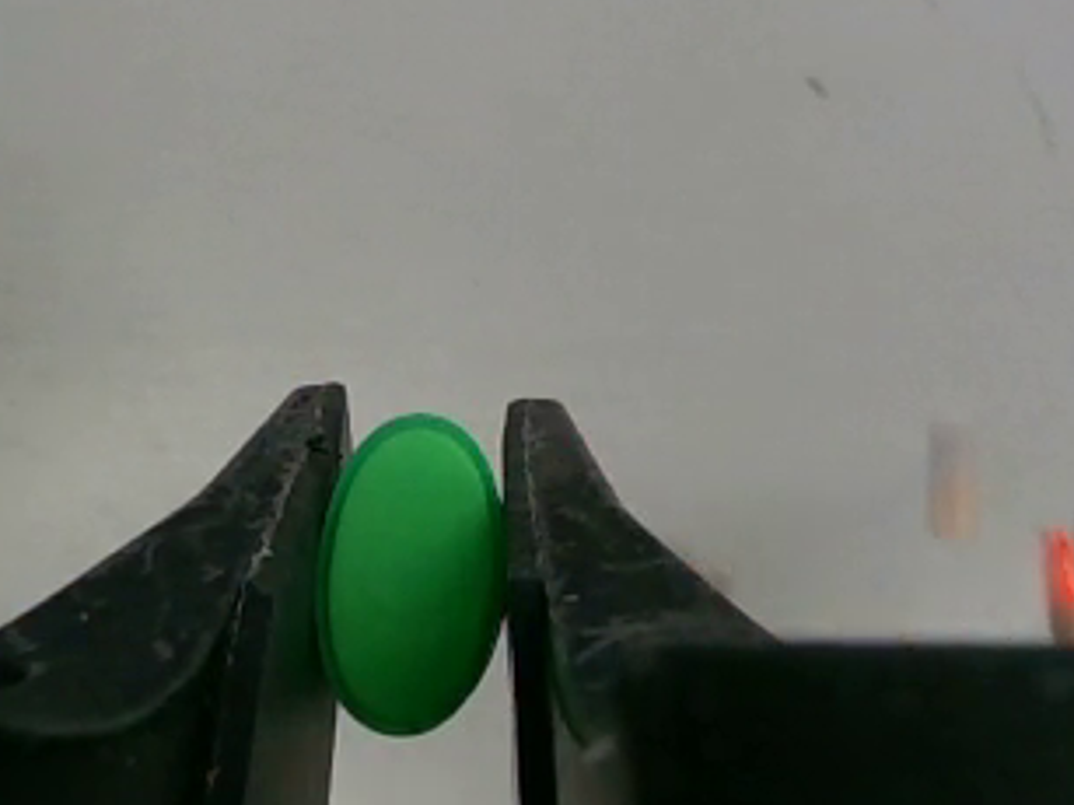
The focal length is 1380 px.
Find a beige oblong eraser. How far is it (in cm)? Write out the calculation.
Pixel: (953, 512)
Endpoints: (953, 425), (953, 540)
Size in pixels = 540 - 425 = 115 px
True size ≈ 4.1 cm
Depth = focal length × true size / size in pixels = 1380 × 4.1 / 115 = 49.2 cm
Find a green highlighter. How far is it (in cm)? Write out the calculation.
Pixel: (411, 593)
Endpoints: (411, 418), (411, 733)
Size in pixels = 733 - 418 = 315 px
True size ≈ 2.8 cm
Depth = focal length × true size / size in pixels = 1380 × 2.8 / 315 = 12.3 cm
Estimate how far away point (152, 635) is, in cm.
8.3
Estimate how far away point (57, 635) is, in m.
0.082
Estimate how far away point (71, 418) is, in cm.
37.7
